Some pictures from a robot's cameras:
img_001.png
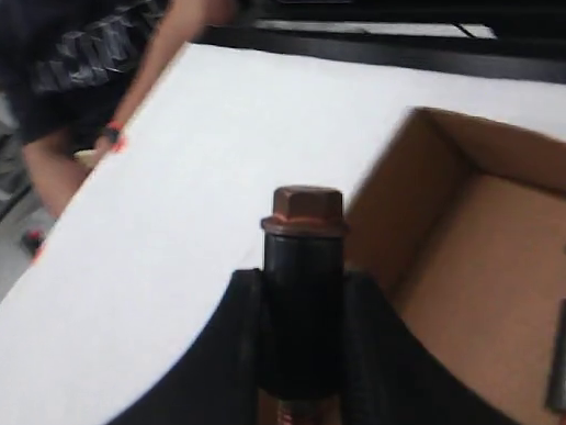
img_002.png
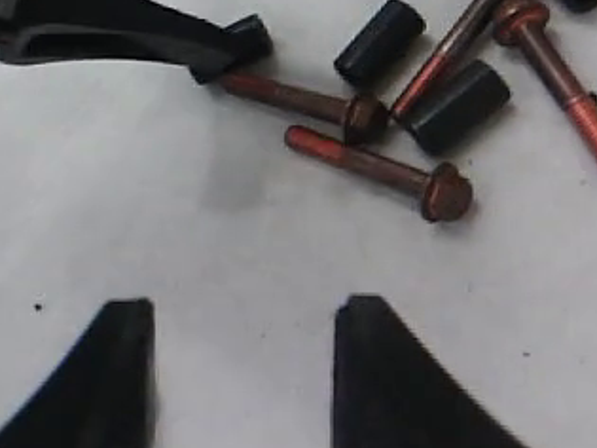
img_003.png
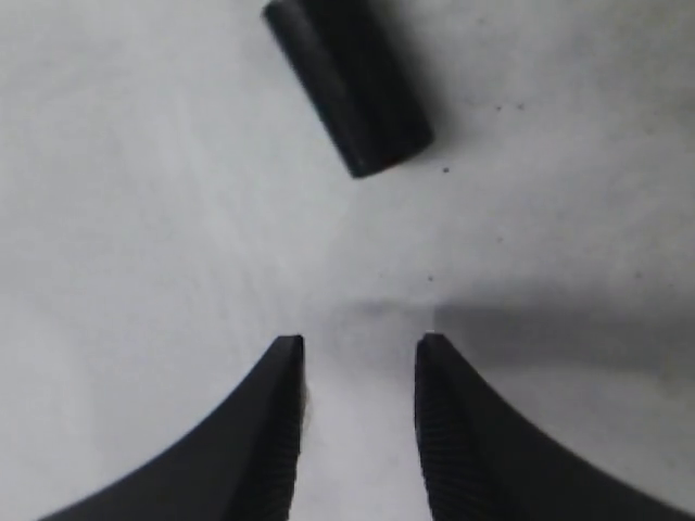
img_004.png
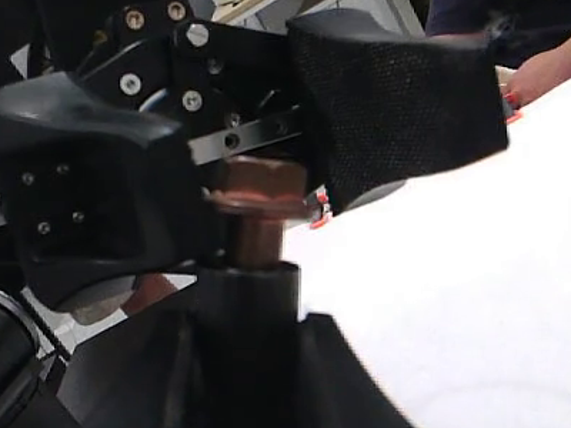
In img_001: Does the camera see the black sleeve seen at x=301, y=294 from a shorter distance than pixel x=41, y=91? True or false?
true
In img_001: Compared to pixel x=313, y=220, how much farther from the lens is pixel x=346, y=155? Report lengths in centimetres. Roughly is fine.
24 centimetres
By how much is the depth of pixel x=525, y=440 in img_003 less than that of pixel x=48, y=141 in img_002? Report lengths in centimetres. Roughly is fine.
33 centimetres
